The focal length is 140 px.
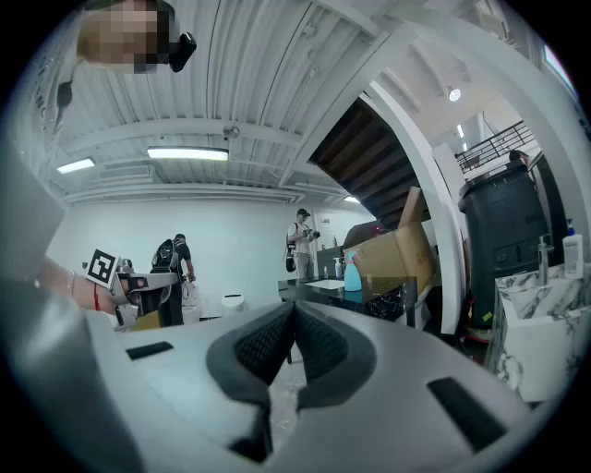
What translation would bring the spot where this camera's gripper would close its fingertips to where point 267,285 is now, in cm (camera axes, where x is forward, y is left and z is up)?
(265.4, 56.8, -97.7)

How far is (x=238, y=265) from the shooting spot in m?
2.634

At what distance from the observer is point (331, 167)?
2.234 meters

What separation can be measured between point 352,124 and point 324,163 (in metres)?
0.865

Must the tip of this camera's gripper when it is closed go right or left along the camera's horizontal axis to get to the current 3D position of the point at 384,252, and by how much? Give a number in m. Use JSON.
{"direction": "right", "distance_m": 0.579}

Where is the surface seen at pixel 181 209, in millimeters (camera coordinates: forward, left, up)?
(2372, 2334, 536)

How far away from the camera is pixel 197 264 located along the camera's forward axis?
7.623 feet

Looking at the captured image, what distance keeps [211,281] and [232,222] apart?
1.253 metres

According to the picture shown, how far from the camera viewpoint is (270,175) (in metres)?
2.810

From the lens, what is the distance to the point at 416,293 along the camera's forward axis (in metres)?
0.602

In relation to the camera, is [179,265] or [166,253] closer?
[166,253]

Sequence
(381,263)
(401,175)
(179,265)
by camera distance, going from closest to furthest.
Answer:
(381,263), (179,265), (401,175)

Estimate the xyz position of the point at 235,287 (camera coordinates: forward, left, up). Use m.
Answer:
(2.505, 1.155, -1.025)

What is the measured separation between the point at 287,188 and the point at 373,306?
2.912m

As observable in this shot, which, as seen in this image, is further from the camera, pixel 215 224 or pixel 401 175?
pixel 215 224

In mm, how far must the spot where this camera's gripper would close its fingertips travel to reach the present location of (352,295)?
553

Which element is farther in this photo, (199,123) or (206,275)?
(206,275)

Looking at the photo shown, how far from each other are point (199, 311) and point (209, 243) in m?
1.334

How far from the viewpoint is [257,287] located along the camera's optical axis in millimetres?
2667

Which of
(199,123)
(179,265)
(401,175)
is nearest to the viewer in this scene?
(199,123)

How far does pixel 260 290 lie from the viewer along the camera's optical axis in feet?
8.789

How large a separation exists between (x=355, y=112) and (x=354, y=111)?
3.6cm

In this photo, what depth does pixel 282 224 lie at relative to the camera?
10.490 ft

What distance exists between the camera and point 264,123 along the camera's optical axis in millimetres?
1616

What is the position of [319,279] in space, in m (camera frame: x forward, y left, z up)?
(1.236, -0.219, -0.406)

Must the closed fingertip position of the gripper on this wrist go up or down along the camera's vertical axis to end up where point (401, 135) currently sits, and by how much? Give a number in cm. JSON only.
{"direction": "up", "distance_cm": 83.6}

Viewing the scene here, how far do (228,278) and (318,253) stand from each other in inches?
71.32
